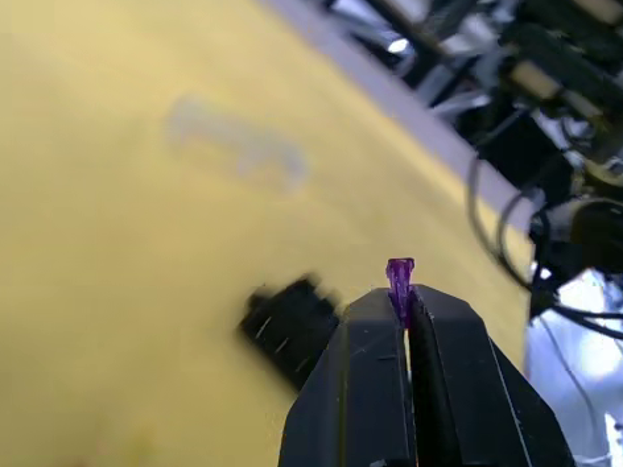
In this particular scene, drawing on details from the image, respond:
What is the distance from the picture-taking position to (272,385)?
0.823ft

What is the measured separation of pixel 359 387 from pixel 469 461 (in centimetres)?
1.6

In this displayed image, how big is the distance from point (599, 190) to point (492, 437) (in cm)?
36.9

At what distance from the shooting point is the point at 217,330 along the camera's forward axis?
25.7cm

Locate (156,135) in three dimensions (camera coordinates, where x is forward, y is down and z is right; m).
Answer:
(0.337, -0.062, -0.097)

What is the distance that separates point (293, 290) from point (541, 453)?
0.22 m

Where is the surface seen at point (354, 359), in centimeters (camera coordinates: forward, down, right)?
(6.9, 1.7, 0.6)

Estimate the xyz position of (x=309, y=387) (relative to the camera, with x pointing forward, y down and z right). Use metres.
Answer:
(0.068, 0.020, 0.000)

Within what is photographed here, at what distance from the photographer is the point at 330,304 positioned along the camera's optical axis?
27.4 cm

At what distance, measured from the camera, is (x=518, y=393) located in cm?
6.3

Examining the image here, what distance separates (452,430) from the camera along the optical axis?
59mm

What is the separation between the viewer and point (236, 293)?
282 millimetres

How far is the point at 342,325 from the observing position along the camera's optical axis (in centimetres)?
7.7

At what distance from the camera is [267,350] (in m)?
0.25

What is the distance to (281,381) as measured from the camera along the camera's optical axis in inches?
10.04
